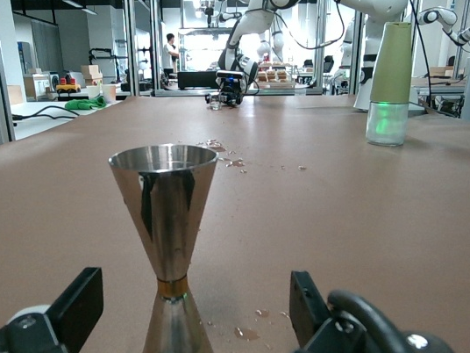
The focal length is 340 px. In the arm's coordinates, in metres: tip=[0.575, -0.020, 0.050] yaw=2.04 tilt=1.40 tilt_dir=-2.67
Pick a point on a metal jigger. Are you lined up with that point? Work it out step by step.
Metal jigger: pixel (163, 180)
Spot straight below the gripper: (196, 288)
Error right in the picture ≈ -0.008 m
Error up in the picture ≈ -0.018 m (measured parallel to the ground, though from here the point appears above the landing spot)
Picture right, in the arm's axes = (cos(yaw), sin(yaw)) = (cos(2.04), sin(2.04)) = (-0.452, 0.892)
Picture up, in the arm's axes = (-sin(yaw), cos(yaw)) = (-0.892, -0.452)
Move = error right × picture right + error up × picture up = -0.008 × (-0.452, 0.892) + (-0.018) × (-0.892, -0.452) = (0.020, 0.001) m
Target = tip + move = (0.575, -0.020) + (0.020, 0.001) = (0.595, -0.019) m
Distance to move = √(0.020² + 0.001²) = 0.02002 m
Lined up (within 0.02 m)? 0.02002 ≥ 0.02, so no
